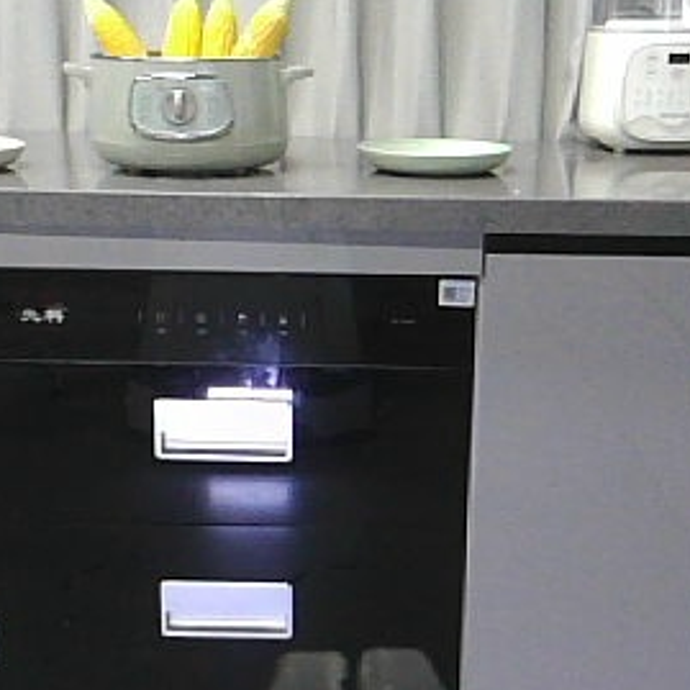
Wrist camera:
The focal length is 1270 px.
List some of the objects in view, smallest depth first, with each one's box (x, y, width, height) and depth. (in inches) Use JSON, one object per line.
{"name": "silver cooking pot", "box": [64, 54, 249, 118], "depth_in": 57.8}
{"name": "white plate", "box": [359, 139, 151, 38], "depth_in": 59.9}

